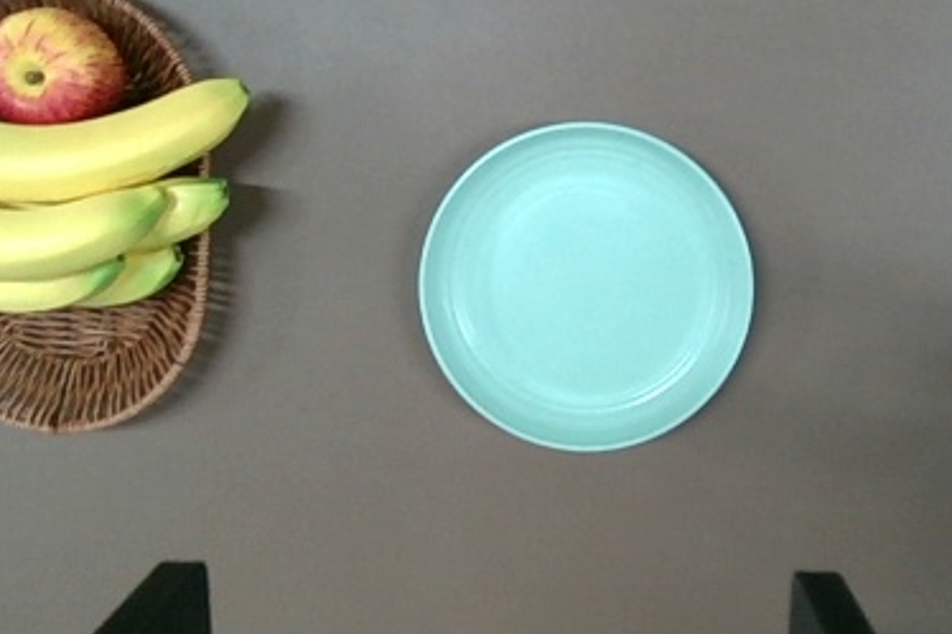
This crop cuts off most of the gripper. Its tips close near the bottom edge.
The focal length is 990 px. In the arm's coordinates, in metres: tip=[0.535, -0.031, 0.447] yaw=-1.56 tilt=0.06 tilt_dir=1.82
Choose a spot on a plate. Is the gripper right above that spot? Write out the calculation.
Plate: at (584, 288)
Going straight down, the gripper lands at: (586, 280)
Gap right in the picture ≈ -0.002 m
Gap up in the picture ≈ -0.006 m
Picture right, in the arm's axes = (cos(yaw), sin(yaw)) = (cos(-1.56), sin(-1.56)) = (0.011, -1.000)
Picture up, in the arm's axes = (-sin(yaw), cos(yaw)) = (1.000, 0.011)
Move = gap right · picture right + gap up · picture up = -0.002 · (0.011, -1.000) + (-0.006) · (1.000, 0.011) = (-0.006, 0.002) m
Goal = tip + move = (0.535, -0.031) + (-0.006, 0.002) = (0.529, -0.029) m
Distance to move = √((-0.006)² + 0.002²) = 0.006 m
Lined up (within 0.02 m)? 0.006 < 0.02, so yes
